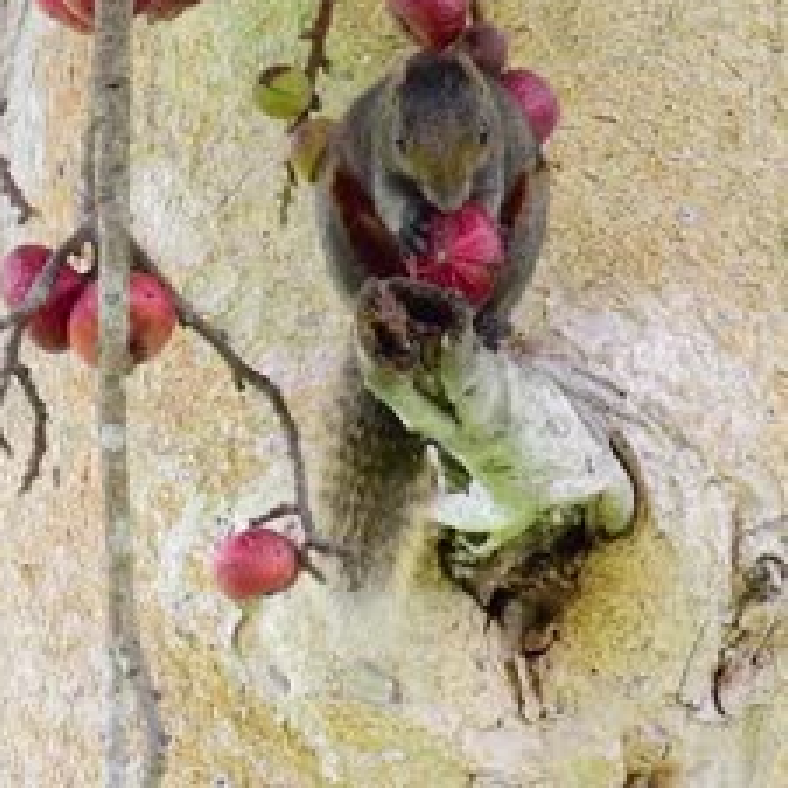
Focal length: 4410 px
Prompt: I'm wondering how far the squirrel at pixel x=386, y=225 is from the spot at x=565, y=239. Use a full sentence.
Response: Measured in 3D, the distance from the spot at x=565, y=239 to the squirrel at pixel x=386, y=225 is 10 centimeters.

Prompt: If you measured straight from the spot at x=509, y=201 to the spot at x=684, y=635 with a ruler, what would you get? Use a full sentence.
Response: Going straight from the spot at x=509, y=201 to the spot at x=684, y=635 covers 15 centimeters.

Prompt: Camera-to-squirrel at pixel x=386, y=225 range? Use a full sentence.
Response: From the lens, the squirrel at pixel x=386, y=225 is about 136 centimeters away.

